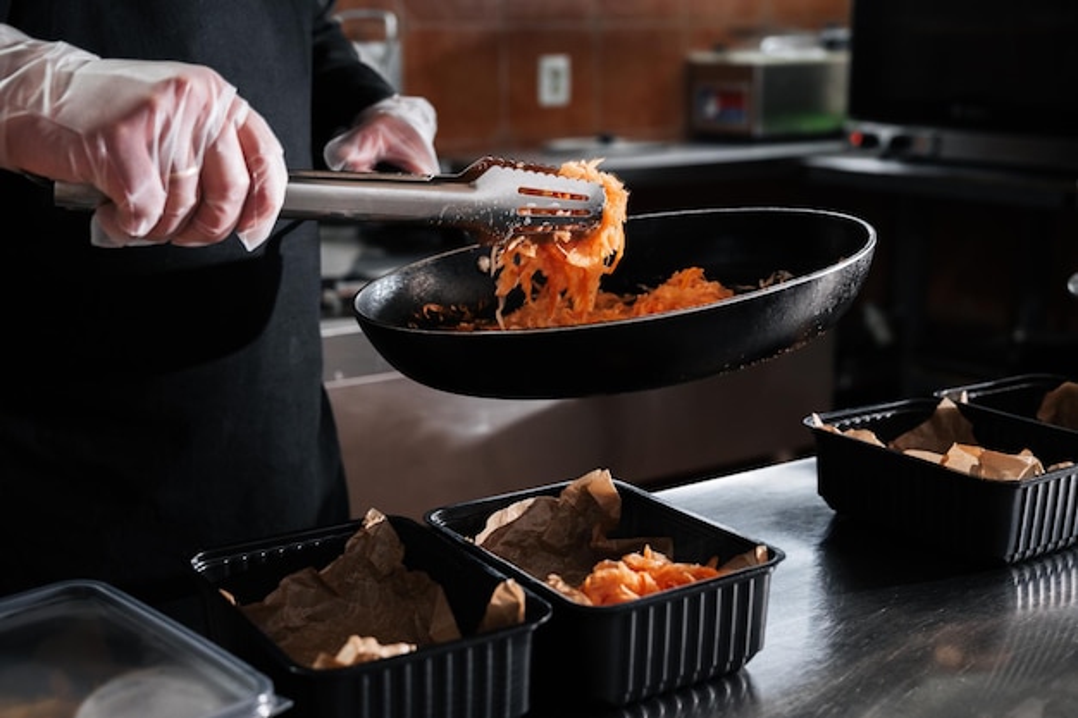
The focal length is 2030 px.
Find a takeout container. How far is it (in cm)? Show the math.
Location: (646, 622)
Edges: (426, 519), (763, 632)
Apparent size = √((763 − 426)² + (632 − 519)²) = 355 px
Physical size ≈ 17.6 cm
Distance = focal length × physical size / apparent size = 2030 × 17.6 / 355 = 100.6 cm
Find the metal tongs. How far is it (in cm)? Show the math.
Location: (431, 198)
Edges: (54, 193), (601, 204)
Apparent size = √((601 − 54)² + (204 − 193)²) = 547 px
Physical size ≈ 28.7 cm
Distance = focal length × physical size / apparent size = 2030 × 28.7 / 547 = 106.5 cm
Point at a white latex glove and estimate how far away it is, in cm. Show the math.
Location: (388, 138)
Edges: (324, 155), (436, 124)
Apparent size = √((436 − 324)² + (155 − 124)²) = 116 px
Physical size ≈ 8.1 cm
Distance = focal length × physical size / apparent size = 2030 × 8.1 / 116 = 141.8 cm
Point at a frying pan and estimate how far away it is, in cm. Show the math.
Location: (632, 341)
Edges: (374, 346), (865, 269)
Apparent size = √((865 − 374)² + (346 − 269)²) = 497 px
Physical size ≈ 25.9 cm
Distance = focal length × physical size / apparent size = 2030 × 25.9 / 497 = 105.8 cm
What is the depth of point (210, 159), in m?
1.032
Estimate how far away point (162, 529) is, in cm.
132.7
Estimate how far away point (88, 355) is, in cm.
128.8
